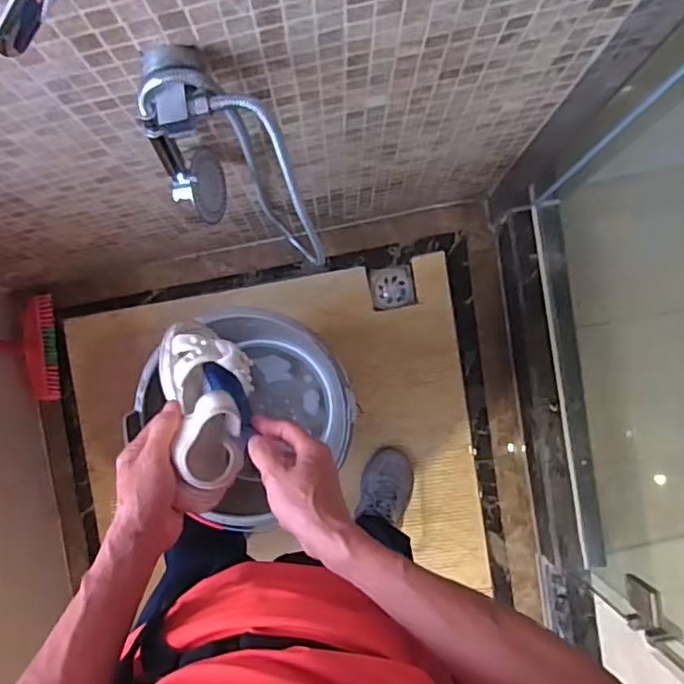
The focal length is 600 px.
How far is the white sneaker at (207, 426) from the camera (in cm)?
58.8
